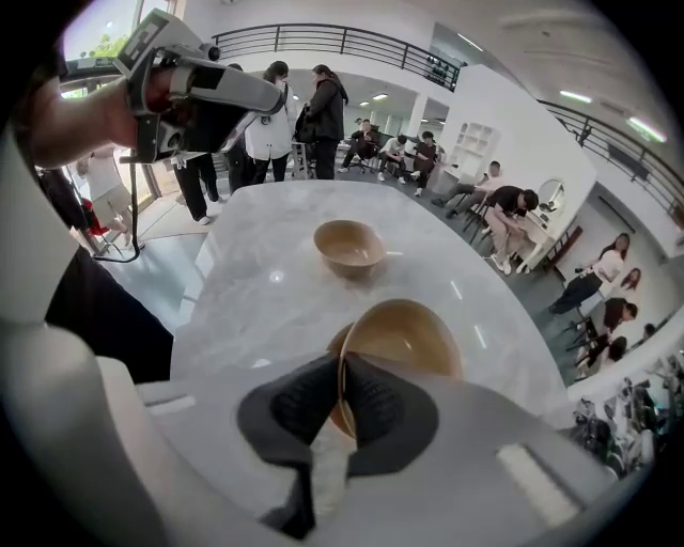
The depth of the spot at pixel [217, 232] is 12.0 inches.
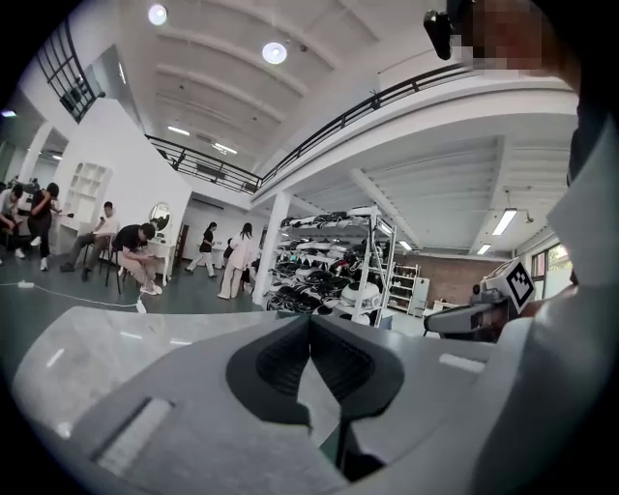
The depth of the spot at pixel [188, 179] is 140.6 inches.
